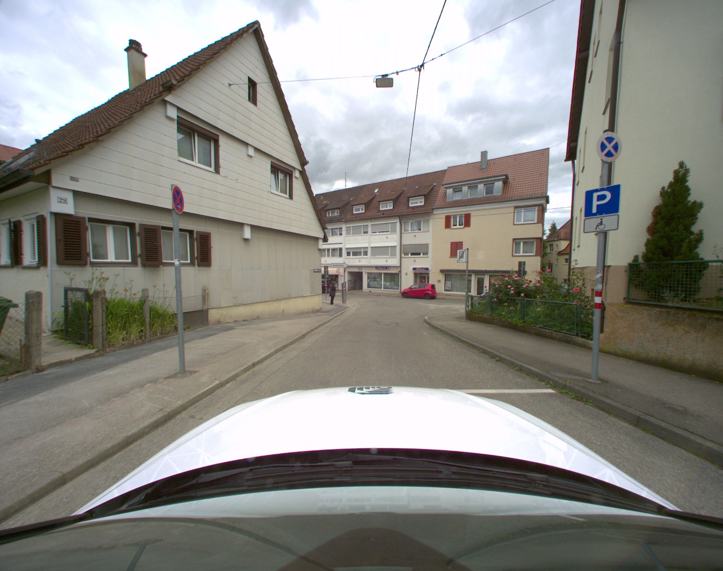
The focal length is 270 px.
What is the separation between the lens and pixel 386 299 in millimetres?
26758

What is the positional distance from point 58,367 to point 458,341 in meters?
8.38

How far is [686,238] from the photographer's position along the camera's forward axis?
468 centimetres

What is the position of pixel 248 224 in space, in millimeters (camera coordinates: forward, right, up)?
(9749, -4253, 2098)

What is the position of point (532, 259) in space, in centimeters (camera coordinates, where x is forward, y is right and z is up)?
(2448, 1505, 216)

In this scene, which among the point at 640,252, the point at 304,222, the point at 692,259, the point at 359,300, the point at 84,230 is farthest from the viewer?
the point at 359,300

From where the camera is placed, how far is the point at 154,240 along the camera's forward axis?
7.10m

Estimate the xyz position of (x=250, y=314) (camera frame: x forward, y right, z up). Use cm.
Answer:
(1009, -431, -111)

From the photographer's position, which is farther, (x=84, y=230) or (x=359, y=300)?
(x=359, y=300)

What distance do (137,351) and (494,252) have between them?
2721cm

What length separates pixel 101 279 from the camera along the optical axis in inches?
227

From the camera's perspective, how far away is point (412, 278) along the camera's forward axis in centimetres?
3122

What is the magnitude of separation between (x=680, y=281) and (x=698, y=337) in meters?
0.97

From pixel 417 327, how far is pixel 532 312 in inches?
153

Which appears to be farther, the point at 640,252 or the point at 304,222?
the point at 304,222

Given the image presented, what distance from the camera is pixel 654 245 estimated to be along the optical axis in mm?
4712

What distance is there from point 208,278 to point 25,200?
405cm

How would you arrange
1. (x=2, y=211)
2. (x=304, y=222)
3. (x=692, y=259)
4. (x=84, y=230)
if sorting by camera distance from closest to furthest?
(x=692, y=259), (x=84, y=230), (x=2, y=211), (x=304, y=222)

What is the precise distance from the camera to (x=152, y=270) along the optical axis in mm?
7206

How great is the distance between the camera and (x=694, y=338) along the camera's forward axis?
13.4 ft

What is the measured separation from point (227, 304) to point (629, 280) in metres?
10.4

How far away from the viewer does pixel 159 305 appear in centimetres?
696

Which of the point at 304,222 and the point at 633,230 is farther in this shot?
the point at 304,222
